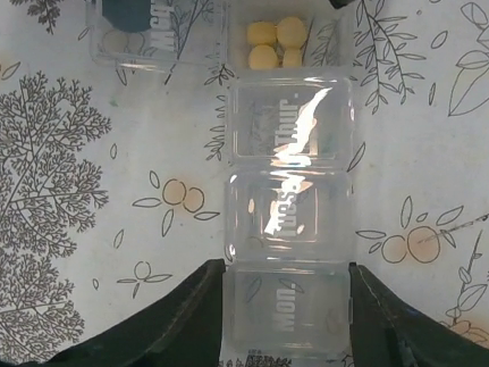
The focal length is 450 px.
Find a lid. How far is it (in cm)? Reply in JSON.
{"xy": [150, 23], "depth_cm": 15.3}
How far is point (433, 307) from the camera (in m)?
0.153
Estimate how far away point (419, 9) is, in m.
0.154
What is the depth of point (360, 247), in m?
0.156
